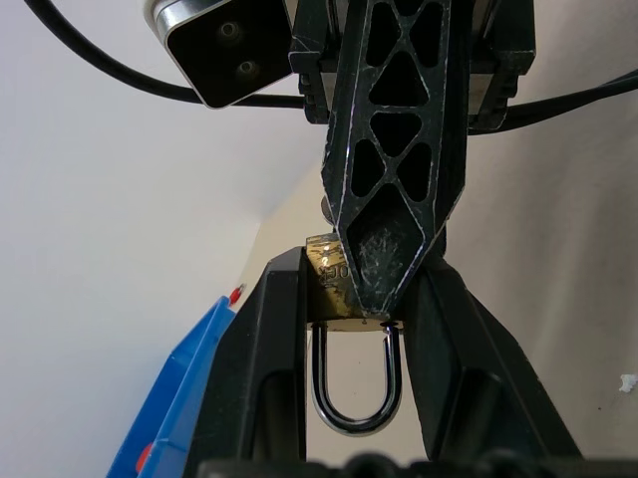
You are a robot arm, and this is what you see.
depth to the brass padlock at [335, 284] ... 7.7 centimetres.
measured distance the point at [521, 237] to the brass padlock at [335, 284] ... 15.4 centimetres.
more distant: the point at [381, 261] or the point at [595, 138] ... The point at [595, 138].
more remote of the point at [569, 338] and the point at [341, 103] ... The point at [569, 338].
the point at [178, 29] distance from viewpoint ... 11.3 centimetres.
farther from lens, the point at [521, 237] or the point at [626, 246] ... The point at [521, 237].
3D distance between the point at [381, 261] and the point at [341, 103] ... 3.2 centimetres.
